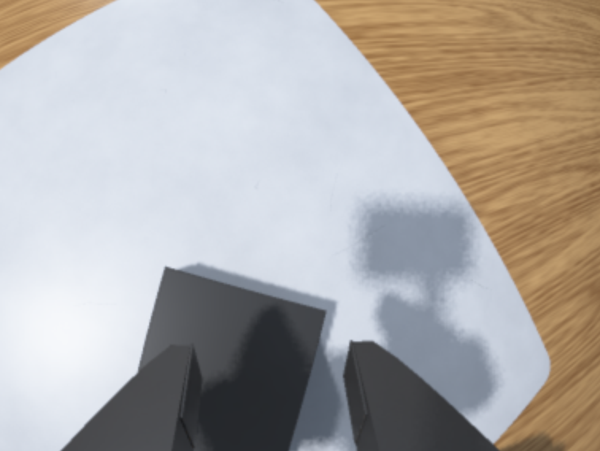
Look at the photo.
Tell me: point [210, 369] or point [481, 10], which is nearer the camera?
Point [210, 369].

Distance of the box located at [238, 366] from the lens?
~16.7 centimetres.

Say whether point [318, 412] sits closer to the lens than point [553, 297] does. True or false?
True.

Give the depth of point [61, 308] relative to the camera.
~17.9 centimetres.

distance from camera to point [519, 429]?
~23.4 centimetres.

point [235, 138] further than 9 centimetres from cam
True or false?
True.

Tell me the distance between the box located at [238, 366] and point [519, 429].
~22.9 centimetres.

